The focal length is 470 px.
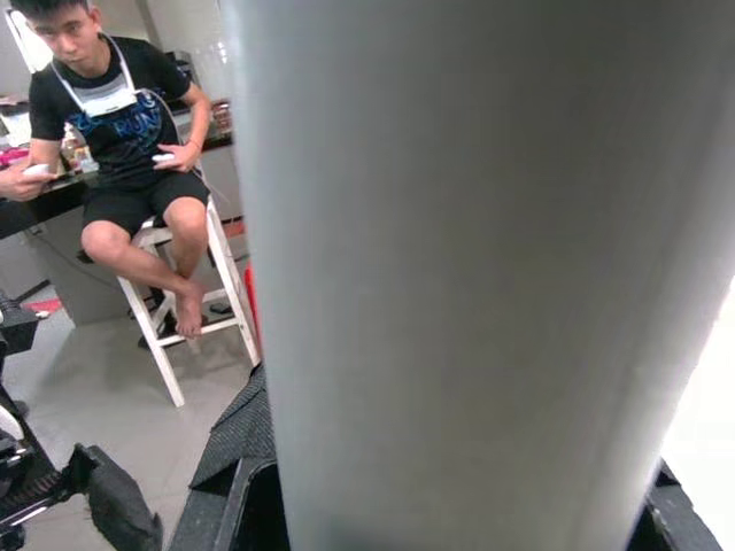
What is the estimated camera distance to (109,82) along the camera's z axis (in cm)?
123.0

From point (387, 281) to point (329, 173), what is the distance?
0.011 m

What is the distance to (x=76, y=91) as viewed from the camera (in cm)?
121.7

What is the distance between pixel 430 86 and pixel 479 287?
0.017 metres

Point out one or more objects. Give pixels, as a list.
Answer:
- white stool (223, 326)
- person (125, 149)

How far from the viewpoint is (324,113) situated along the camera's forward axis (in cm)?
4.0

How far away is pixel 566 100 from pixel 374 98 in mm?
15

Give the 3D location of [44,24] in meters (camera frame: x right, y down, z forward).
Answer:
(-0.732, -0.562, 1.053)

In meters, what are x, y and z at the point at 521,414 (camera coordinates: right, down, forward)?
(0.016, 0.014, 0.048)

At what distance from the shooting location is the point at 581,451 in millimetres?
51

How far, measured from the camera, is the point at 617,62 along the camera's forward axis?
35 mm

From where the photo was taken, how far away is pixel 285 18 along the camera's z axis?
0.038 metres

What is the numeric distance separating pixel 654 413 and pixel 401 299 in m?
0.032

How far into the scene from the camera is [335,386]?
5.0 centimetres

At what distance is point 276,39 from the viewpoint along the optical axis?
0.039 meters
